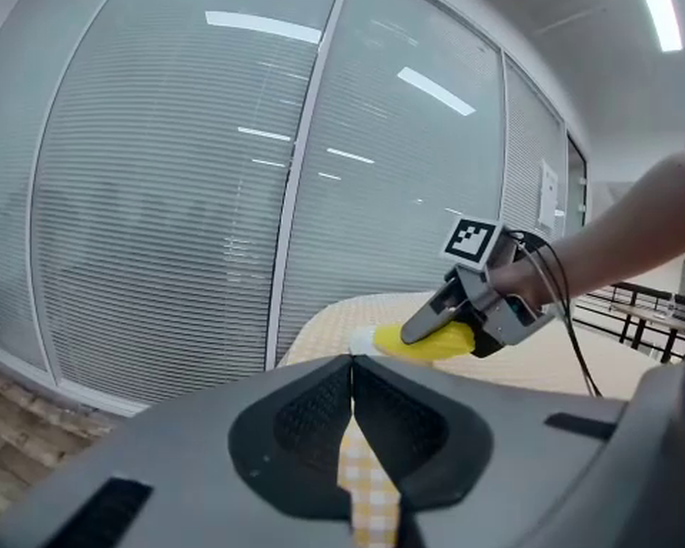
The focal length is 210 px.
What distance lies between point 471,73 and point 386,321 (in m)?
1.342

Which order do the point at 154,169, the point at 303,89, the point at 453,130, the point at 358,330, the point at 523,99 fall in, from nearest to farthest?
the point at 358,330
the point at 154,169
the point at 303,89
the point at 453,130
the point at 523,99

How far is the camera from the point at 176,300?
0.622m

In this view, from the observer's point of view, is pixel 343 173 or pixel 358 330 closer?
pixel 358 330

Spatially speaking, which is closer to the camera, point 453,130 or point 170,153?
point 170,153

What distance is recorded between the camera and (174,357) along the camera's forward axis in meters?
0.660

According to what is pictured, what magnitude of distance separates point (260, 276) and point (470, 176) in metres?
1.030

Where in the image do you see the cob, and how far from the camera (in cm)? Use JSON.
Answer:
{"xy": [425, 341], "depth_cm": 26.9}

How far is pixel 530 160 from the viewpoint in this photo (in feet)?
3.367

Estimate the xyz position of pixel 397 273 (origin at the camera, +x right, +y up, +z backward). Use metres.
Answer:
(0.226, 0.001, -0.871)

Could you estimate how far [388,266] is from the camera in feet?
2.788

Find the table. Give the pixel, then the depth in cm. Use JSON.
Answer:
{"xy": [313, 347], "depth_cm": 33.6}

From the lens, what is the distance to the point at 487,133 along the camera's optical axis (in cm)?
86.8

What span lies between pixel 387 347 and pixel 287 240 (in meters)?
0.510

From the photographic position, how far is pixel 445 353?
0.867 feet

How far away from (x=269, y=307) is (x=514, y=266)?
27.54 inches

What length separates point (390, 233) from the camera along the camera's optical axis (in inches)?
32.21

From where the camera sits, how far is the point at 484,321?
0.232m

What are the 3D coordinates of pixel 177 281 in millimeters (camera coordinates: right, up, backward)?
(-540, -36, -611)
